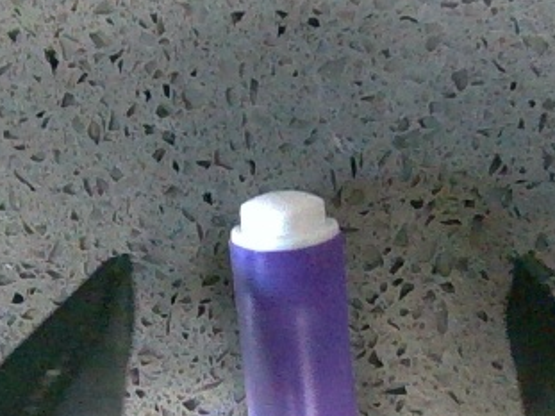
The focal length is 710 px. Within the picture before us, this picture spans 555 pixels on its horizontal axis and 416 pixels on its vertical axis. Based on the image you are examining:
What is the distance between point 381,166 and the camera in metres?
0.105

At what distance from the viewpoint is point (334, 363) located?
10.0cm

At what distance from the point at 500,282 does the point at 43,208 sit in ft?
0.227

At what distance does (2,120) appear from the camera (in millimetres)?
106

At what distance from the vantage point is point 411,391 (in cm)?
11.0

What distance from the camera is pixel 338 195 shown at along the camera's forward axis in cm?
10.6

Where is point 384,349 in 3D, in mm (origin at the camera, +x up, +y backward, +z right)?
(-21, -110, 16)

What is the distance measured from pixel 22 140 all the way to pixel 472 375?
7.6cm

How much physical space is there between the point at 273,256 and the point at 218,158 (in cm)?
1.9

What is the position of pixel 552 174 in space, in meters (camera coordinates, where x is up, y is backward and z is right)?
(0.005, -0.105, 0.040)

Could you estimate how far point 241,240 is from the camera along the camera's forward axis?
98mm

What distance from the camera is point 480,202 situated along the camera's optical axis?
0.347 feet

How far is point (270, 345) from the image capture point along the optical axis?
3.87 inches

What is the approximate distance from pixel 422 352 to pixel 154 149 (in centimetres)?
5.0

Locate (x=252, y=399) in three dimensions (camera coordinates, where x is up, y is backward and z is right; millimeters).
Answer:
(-27, -103, -4)

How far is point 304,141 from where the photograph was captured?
0.105 metres

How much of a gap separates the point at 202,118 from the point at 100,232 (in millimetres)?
23

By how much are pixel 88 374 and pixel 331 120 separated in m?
0.049
